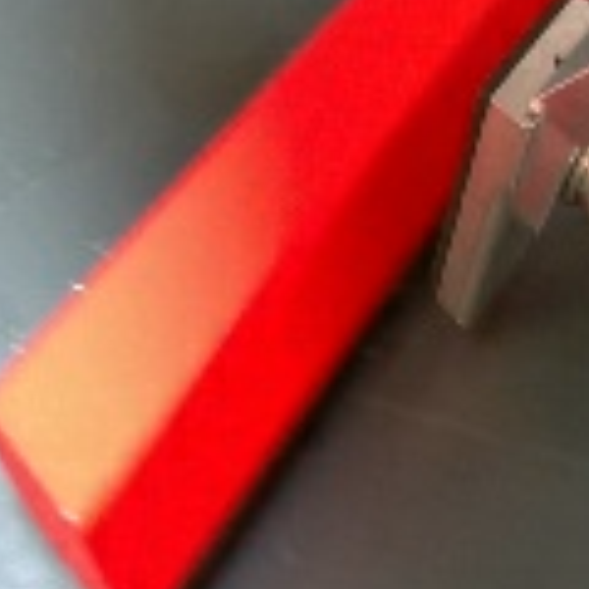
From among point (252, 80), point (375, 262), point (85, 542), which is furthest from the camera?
point (252, 80)

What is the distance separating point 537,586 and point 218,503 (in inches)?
1.88

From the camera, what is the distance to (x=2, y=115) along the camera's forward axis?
0.18 metres

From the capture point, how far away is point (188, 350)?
0.12m

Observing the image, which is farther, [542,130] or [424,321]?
[424,321]

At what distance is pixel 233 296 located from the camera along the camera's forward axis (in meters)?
0.12

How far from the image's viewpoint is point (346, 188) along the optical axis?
0.13 metres

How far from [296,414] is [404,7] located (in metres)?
0.07

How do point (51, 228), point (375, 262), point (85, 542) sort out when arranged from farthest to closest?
point (51, 228)
point (375, 262)
point (85, 542)

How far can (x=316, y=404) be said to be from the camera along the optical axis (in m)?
0.15

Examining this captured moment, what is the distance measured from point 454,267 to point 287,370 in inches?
1.22

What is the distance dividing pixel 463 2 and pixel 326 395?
0.07 meters

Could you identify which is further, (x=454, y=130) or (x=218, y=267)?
(x=454, y=130)

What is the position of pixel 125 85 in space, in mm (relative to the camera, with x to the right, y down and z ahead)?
(-42, -39, 185)

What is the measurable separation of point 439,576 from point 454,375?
0.105 feet

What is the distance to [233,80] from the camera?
18.8cm

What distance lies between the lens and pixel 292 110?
138 millimetres

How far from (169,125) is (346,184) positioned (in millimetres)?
64

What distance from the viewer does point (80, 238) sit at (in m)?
0.17

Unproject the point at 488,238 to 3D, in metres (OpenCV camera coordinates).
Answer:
(0.031, -0.007, 0.123)

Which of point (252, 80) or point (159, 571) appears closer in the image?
point (159, 571)

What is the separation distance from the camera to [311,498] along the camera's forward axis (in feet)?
0.43

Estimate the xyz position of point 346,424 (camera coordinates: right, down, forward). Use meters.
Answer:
(0.009, 0.017, 0.139)
